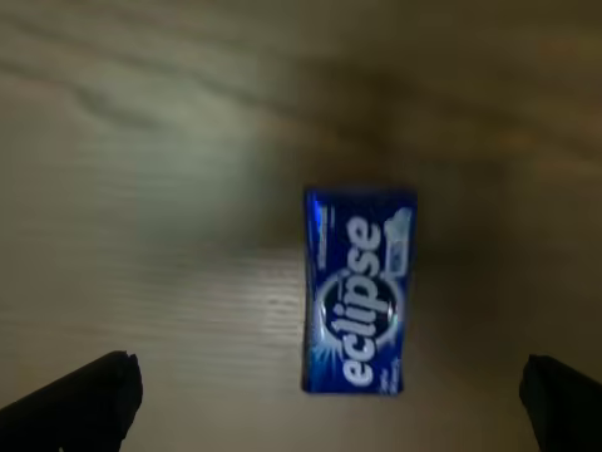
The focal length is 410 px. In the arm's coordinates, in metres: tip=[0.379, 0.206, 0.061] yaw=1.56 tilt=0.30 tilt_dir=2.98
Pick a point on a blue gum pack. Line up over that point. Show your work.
Blue gum pack: pixel (358, 291)
Going straight down, the gripper lands at: (331, 290)
Offset right in the image ~ 0.009 m
Offset up in the image ~ -0.001 m
Image right, in the arm's axes = (cos(yaw), sin(yaw)) = (cos(1.56), sin(1.56)) = (0.011, 1.000)
Image up, in the arm's axes = (-sin(yaw), cos(yaw)) = (-1.000, 0.011)
Move = offset right * image right + offset up * image up = 0.009 * (0.011, 1.000) + (-0.001) * (-1.000, 0.011) = (0.001, 0.009) m
Target = tip + move = (0.379, 0.206) + (0.001, 0.009) = (0.380, 0.215) m
Length of the move = sqrt(0.001**2 + 0.009**2) = 0.009 m
Lined up before moving (within 0.02 m)? 0.009 < 0.02, so yes
